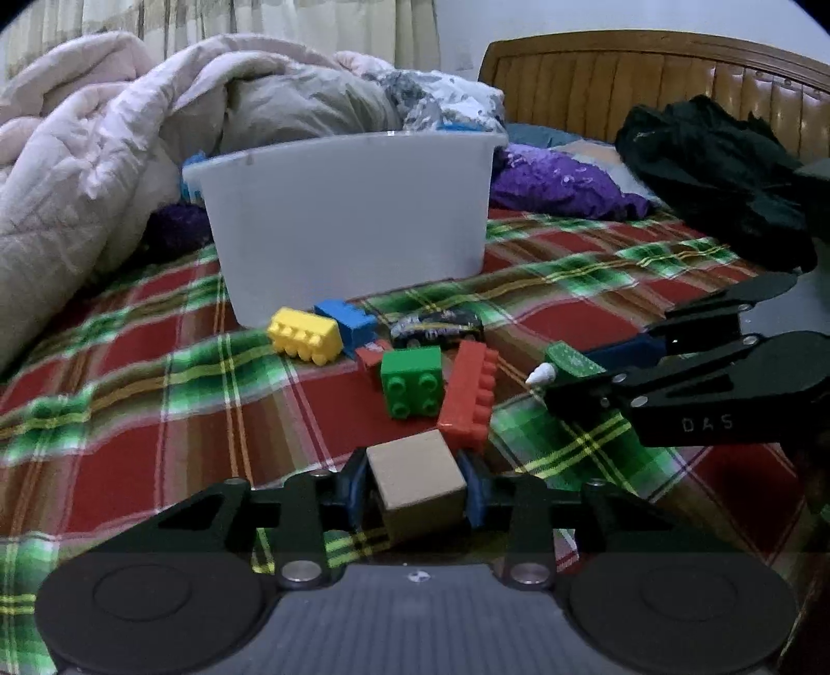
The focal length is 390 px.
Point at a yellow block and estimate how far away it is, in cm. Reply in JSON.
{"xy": [306, 336], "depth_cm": 24.5}
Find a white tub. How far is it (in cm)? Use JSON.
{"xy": [338, 216], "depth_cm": 27.7}
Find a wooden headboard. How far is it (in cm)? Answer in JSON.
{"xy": [580, 83], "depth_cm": 102.1}
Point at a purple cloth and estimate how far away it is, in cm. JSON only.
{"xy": [531, 179], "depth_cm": 56.4}
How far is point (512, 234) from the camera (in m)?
0.47
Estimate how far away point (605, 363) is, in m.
0.20
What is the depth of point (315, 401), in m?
0.22
